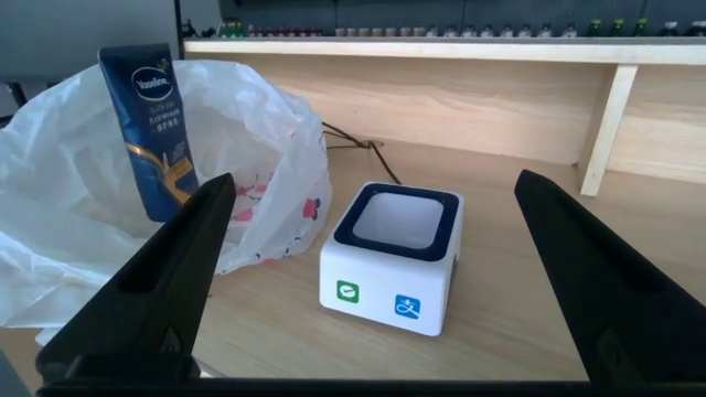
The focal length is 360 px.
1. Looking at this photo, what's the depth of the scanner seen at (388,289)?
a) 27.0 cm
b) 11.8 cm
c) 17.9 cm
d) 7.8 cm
a
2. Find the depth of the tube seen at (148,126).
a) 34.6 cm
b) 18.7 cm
a
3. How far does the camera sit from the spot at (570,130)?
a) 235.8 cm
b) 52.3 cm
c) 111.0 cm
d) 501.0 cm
b
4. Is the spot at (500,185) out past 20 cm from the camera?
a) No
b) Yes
b
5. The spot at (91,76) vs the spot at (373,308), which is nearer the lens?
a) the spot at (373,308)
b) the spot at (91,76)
a
